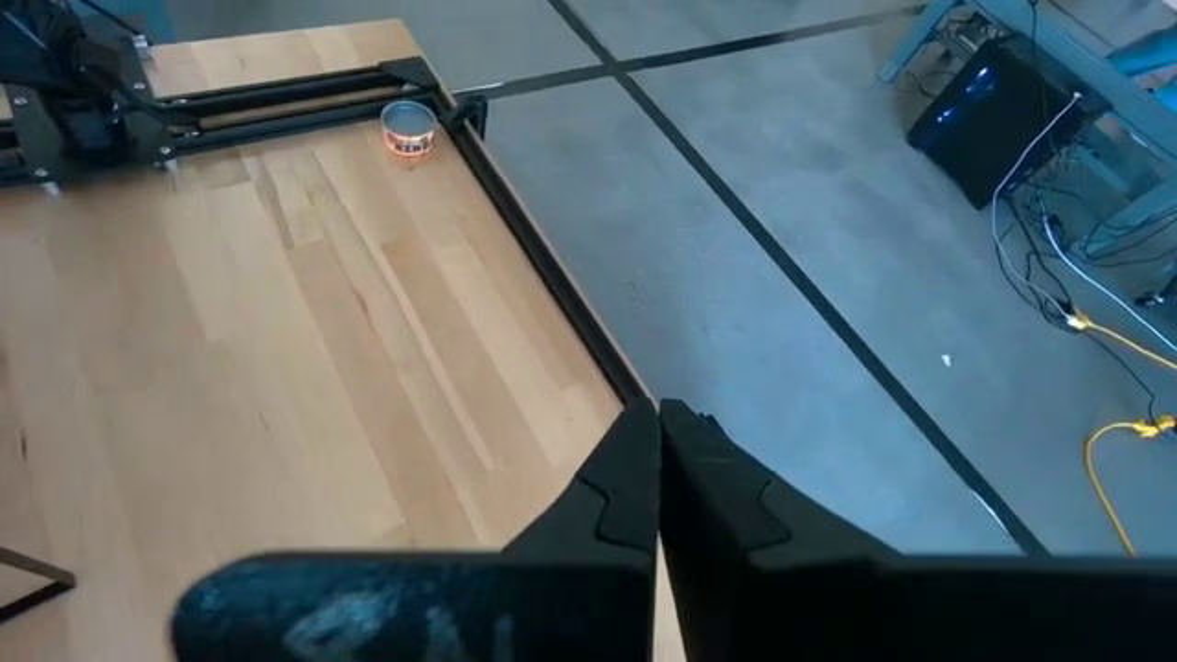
Give me the width of the small can at pixel (x=409, y=131), please. I need it in inches.
Answer:
2.6 inches
I'd like the distance from the camera to the small can at pixel (x=409, y=131). I need it in inches.
Answer:
28.5 inches
